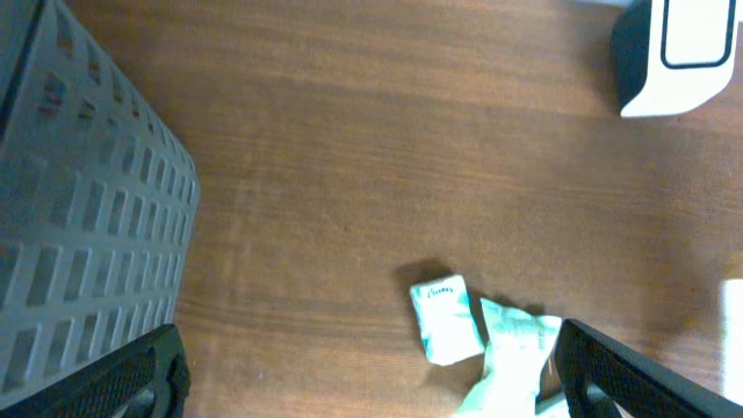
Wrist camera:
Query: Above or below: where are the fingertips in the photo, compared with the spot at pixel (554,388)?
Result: In the photo, the fingertips are above the spot at pixel (554,388).
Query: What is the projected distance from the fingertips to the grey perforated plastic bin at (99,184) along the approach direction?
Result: 12.7 centimeters or so.
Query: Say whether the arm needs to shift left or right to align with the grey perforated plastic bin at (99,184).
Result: That's left.
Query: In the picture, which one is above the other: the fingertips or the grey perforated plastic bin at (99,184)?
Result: In the picture, the grey perforated plastic bin at (99,184) is above the fingertips.
